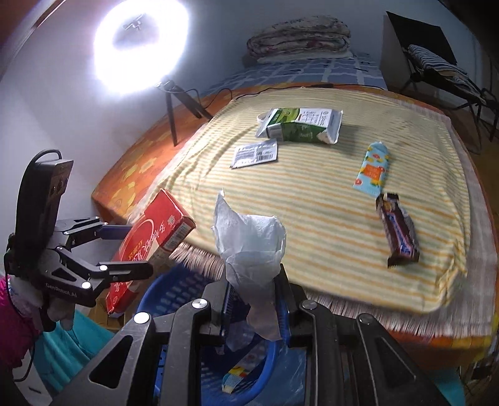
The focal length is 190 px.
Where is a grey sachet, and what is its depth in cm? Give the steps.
Location: (254, 152)
Edges: (232, 158), (278, 148)
Size in pixels = sqrt((278 - 232)^2 + (158 - 148)^2) = 47 px
Actual size ≈ 8.0 cm
Distance = focal length * actual size / size in pixels = 190 * 8.0 / 47 = 32.3 cm
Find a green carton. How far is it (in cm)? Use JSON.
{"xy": [298, 125], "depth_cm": 28.1}
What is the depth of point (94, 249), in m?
0.649
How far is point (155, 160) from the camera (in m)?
0.479
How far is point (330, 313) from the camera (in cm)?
6.9
